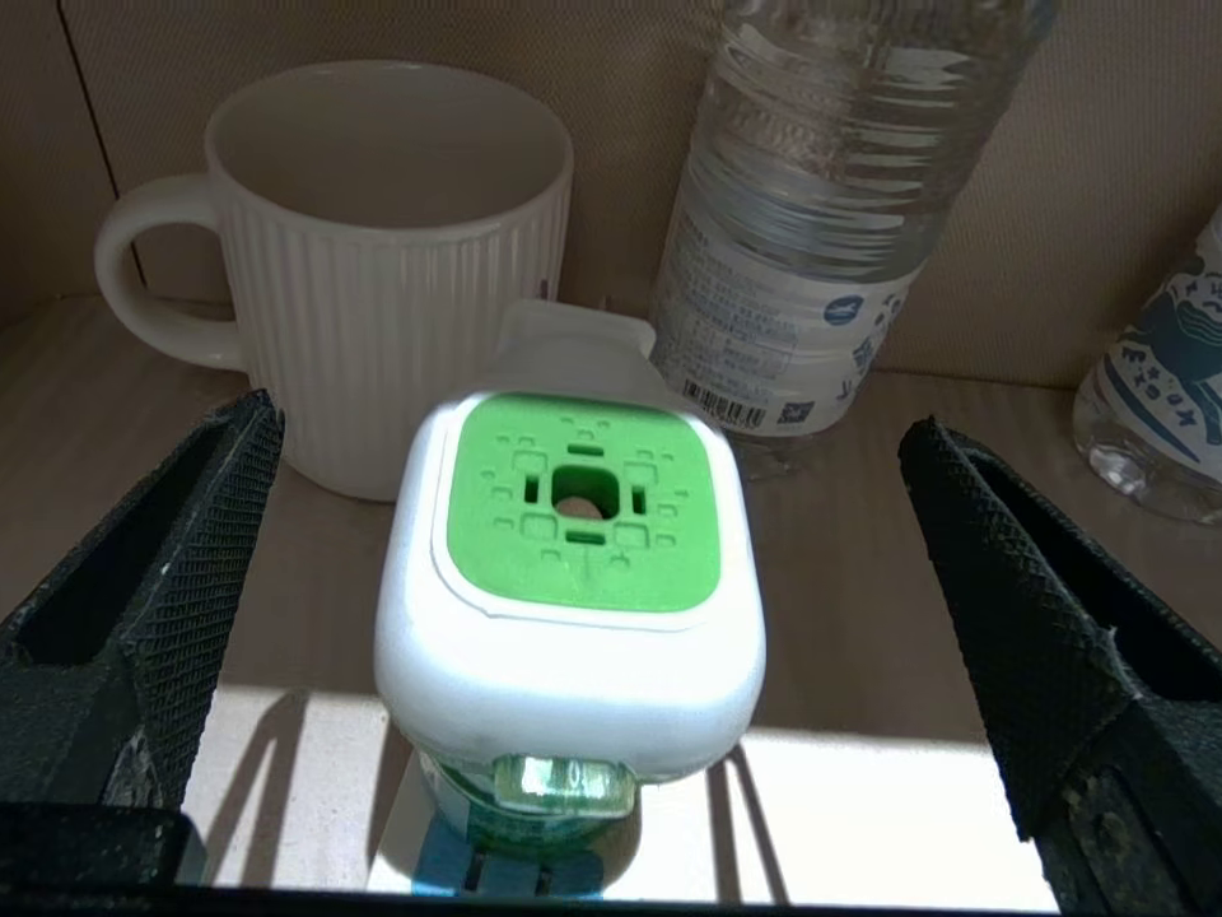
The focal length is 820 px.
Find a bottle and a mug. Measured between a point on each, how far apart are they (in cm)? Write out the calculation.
Bottle: at (828, 205), depth ≈ 19.4 cm
Mug: at (382, 255), depth ≈ 19.2 cm
Gap across the image ≈ 10.6 cm
Depth gap = 19.4 − 19.2 = 0.2 cm
Distance = √(gap across the image² + depth gap²) = √(10.6² + 0.2²) = 10.6 cm
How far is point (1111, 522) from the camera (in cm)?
26.8
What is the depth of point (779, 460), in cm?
26.4
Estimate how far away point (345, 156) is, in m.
0.249
